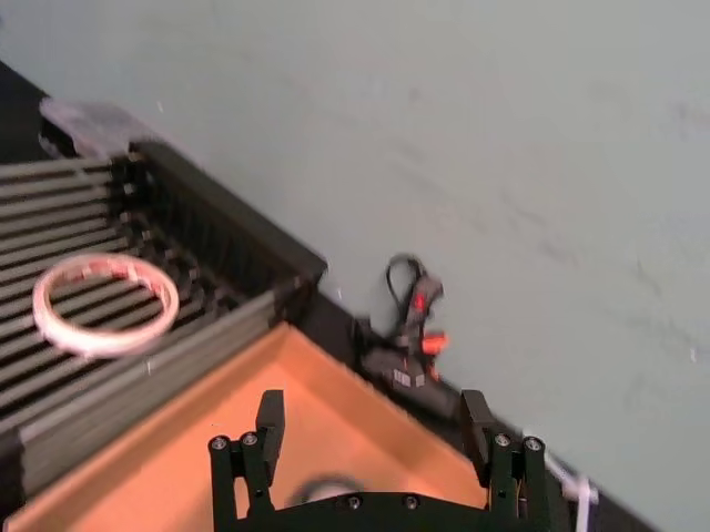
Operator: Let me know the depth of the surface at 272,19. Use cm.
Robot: about 39.4 cm
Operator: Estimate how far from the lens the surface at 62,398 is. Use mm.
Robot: about 255 mm
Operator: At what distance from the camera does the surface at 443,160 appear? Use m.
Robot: about 0.356 m
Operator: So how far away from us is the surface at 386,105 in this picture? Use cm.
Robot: about 36.6 cm
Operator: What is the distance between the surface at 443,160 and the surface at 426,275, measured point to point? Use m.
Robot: about 0.099 m
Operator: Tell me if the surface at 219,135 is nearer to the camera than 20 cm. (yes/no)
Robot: no
